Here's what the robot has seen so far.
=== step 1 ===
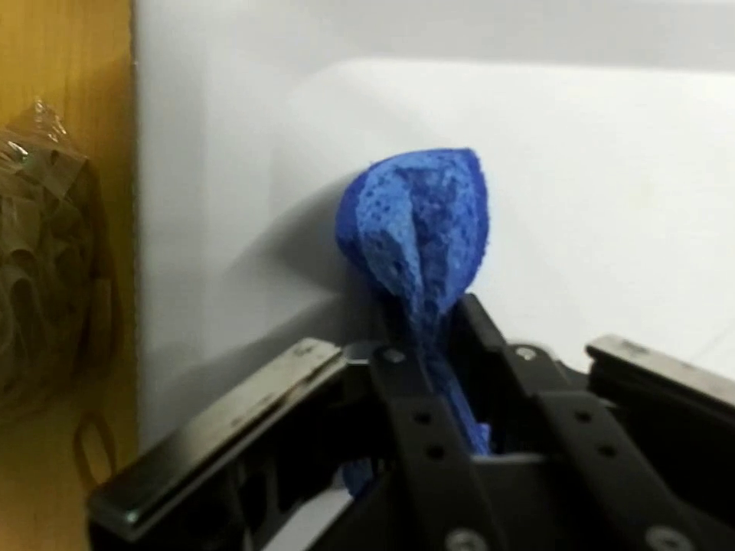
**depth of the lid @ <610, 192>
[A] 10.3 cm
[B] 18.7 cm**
[B]

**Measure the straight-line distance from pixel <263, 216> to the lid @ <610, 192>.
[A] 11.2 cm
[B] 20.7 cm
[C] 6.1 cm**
[A]

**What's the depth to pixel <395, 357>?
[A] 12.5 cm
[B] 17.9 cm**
[A]

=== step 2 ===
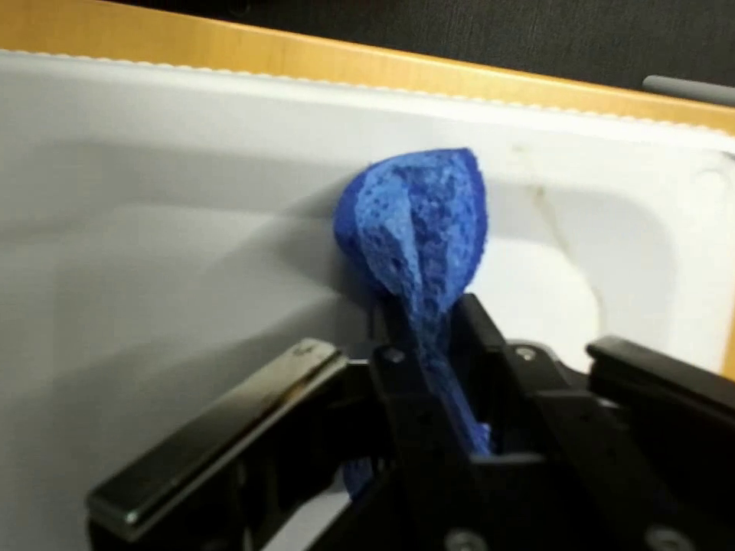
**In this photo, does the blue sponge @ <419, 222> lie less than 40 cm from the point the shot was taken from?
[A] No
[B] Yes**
[B]

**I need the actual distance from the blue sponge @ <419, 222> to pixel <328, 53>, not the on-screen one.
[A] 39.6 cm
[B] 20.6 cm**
[B]

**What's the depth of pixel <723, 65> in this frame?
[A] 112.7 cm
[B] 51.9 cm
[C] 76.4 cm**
[A]

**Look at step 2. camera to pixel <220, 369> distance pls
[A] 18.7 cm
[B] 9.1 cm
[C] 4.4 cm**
[A]

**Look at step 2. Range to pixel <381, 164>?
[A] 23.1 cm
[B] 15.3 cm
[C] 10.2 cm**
[B]

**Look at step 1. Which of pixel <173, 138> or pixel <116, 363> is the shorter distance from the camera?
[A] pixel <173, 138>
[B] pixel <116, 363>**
[A]

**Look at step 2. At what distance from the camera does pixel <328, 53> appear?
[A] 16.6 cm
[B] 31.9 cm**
[B]

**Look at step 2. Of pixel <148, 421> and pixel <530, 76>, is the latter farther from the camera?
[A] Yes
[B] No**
[A]

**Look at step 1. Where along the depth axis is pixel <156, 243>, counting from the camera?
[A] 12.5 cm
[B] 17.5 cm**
[B]

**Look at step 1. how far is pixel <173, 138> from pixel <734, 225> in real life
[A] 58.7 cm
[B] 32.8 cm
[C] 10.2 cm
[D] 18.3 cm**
[D]

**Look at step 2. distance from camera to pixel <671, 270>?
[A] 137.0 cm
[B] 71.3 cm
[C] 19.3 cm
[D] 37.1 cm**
[C]

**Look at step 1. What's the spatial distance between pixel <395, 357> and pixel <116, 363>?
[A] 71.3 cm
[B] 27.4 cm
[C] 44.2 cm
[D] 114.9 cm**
[B]

